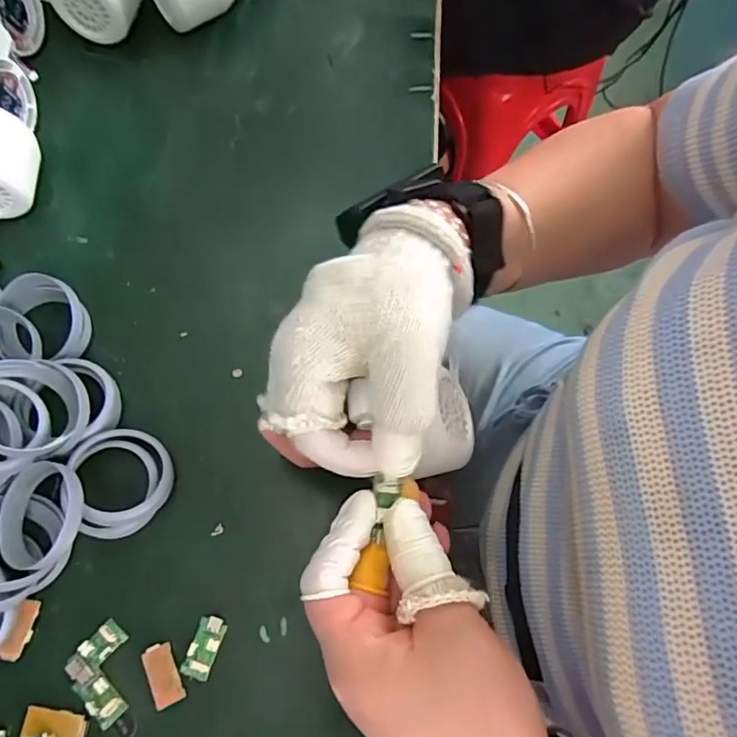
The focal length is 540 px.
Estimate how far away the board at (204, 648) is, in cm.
30.3
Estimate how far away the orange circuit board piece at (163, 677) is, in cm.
29.8
